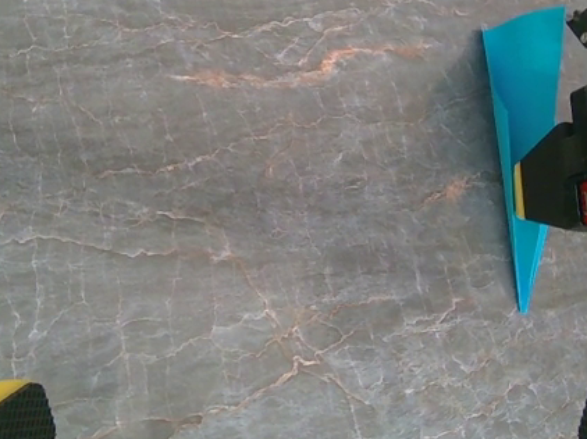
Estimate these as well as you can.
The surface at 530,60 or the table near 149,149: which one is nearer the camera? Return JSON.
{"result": "table near 149,149"}

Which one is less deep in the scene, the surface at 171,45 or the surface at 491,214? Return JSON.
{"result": "surface at 171,45"}

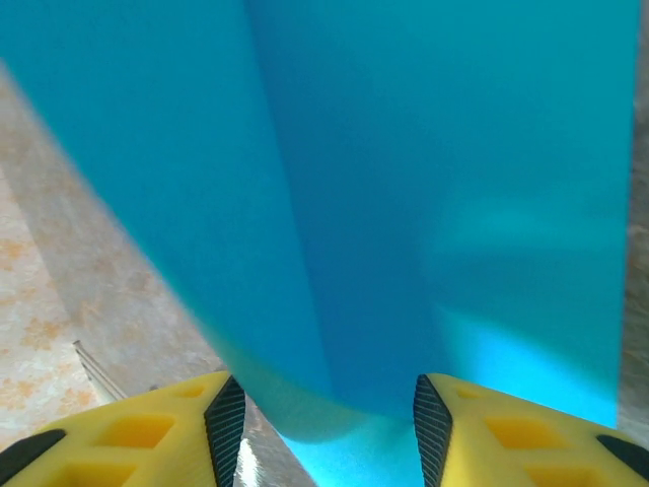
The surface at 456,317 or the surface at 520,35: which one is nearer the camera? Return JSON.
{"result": "surface at 520,35"}

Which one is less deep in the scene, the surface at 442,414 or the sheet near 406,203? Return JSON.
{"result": "surface at 442,414"}

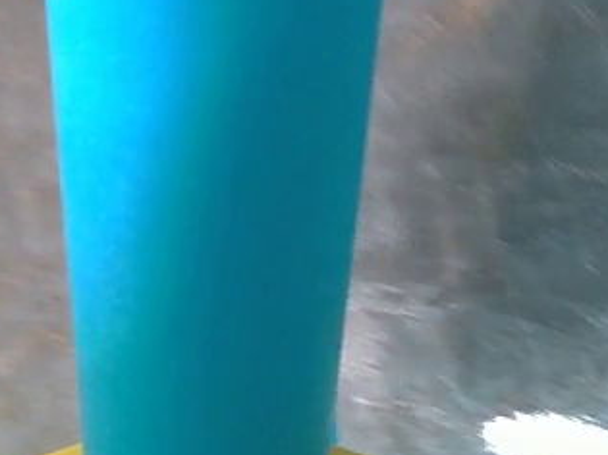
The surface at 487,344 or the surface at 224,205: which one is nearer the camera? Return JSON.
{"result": "surface at 224,205"}

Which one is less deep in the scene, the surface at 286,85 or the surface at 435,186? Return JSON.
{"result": "surface at 286,85"}

